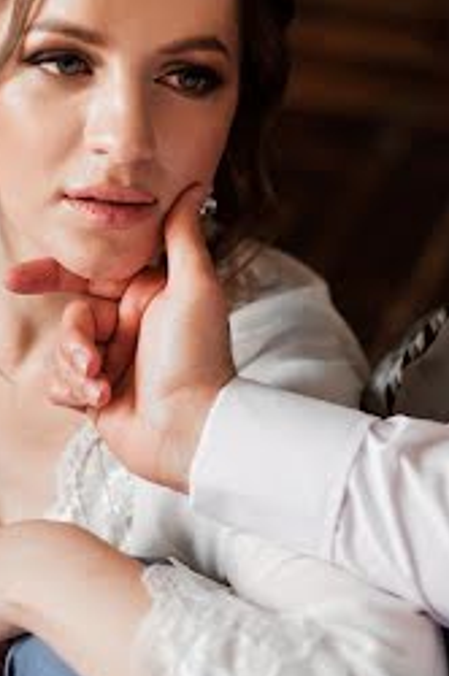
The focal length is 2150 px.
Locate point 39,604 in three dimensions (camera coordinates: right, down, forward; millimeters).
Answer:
(-100, 144, 1159)

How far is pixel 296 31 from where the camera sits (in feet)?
8.17

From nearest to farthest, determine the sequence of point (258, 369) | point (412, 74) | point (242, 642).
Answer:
point (242, 642), point (258, 369), point (412, 74)

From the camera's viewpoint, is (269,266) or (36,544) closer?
(36,544)

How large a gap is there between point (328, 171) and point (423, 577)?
1.24 metres

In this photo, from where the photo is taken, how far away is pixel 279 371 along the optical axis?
133 cm

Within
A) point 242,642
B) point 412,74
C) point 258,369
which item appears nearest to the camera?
point 242,642

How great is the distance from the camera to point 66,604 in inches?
45.2

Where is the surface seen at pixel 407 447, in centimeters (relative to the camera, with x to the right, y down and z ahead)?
(10, 6, 113)

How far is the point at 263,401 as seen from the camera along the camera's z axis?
1.15 m

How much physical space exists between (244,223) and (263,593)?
1.13ft

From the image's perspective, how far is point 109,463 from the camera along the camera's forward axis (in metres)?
1.37

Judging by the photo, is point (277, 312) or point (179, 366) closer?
point (179, 366)

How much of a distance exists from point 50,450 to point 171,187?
0.23 metres

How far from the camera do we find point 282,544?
1163mm

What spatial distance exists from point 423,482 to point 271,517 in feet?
0.29

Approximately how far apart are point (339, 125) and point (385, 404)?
111 centimetres

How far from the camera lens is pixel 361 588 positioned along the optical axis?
112cm

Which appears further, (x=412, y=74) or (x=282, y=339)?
(x=412, y=74)

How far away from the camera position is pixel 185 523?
1.29m

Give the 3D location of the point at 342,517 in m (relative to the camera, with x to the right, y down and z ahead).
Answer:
(0.06, 0.09, 1.12)

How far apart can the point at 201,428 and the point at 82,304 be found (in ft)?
0.40

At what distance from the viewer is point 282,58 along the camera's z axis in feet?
4.56
